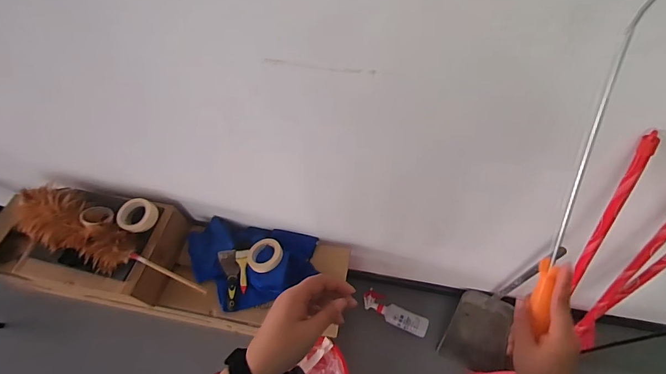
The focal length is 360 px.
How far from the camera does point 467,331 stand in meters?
1.42

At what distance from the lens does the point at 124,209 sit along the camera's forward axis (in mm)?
1243

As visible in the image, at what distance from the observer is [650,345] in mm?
1406

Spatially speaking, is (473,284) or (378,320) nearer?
(473,284)

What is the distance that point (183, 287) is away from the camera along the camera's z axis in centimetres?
131.0

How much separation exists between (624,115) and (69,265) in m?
1.55

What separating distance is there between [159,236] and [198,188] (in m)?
0.21

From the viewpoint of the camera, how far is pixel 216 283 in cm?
128.4

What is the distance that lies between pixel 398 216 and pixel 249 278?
1.862ft

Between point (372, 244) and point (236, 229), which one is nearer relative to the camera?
point (372, 244)

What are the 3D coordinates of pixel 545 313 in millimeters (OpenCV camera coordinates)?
(249, 149, 414)

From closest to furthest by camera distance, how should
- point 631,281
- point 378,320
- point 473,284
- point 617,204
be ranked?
point 617,204, point 631,281, point 473,284, point 378,320

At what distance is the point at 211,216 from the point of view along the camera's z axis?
1.38 m

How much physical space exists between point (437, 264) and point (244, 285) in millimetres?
664

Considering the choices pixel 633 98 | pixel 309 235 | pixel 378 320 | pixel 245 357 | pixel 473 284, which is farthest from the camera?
pixel 378 320

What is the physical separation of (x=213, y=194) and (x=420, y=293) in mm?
945

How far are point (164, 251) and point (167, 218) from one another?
0.393 ft

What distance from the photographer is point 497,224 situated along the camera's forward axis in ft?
3.00

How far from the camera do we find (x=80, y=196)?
1.28m

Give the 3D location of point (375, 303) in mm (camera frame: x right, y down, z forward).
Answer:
(181, 492, 1506)

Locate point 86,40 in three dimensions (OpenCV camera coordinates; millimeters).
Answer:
(-895, -533, 1340)

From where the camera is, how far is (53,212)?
122.8 cm

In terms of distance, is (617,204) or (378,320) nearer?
(617,204)
